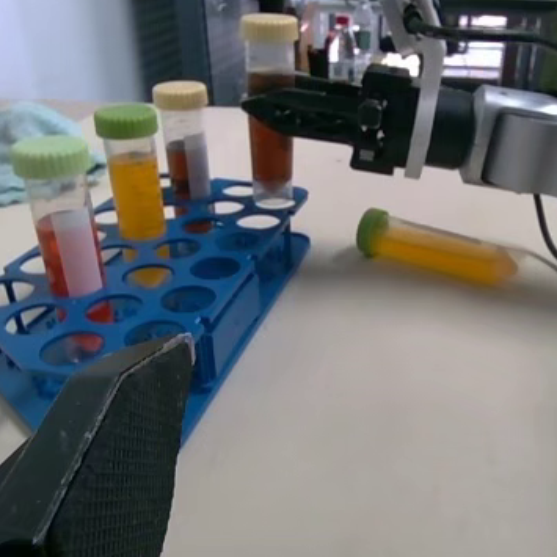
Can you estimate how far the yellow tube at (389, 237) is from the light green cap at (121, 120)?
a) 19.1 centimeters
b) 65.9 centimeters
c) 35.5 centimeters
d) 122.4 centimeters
a
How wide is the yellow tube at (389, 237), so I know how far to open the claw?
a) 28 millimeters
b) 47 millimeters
a
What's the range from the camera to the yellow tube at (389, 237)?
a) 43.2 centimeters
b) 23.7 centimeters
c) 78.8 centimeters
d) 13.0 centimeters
a
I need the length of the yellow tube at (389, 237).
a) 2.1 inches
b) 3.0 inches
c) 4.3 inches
c
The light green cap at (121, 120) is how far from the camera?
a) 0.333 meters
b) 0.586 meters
a
